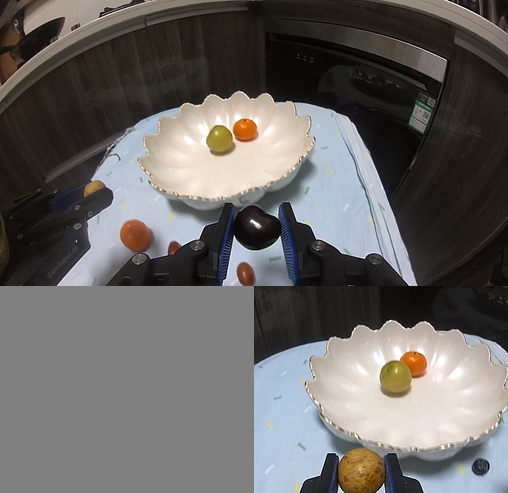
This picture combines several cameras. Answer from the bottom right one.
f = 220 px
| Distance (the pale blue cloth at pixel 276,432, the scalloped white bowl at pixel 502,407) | 30.3 cm |
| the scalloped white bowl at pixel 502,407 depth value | 24.9 cm |
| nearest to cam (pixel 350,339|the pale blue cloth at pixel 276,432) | the pale blue cloth at pixel 276,432 |
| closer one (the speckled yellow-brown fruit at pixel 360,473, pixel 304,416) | the speckled yellow-brown fruit at pixel 360,473 |
